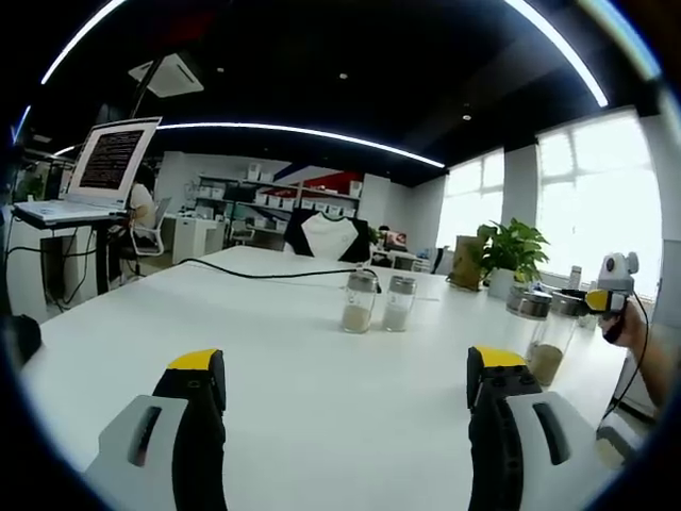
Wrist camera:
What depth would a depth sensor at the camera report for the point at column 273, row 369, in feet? 0.6
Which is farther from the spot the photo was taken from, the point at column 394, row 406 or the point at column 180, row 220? point at column 180, row 220
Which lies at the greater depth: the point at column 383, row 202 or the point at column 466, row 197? point at column 383, row 202
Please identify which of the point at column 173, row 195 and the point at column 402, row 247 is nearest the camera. point at column 402, row 247
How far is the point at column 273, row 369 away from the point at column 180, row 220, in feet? 10.8
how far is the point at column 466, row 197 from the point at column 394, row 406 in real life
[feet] 13.4
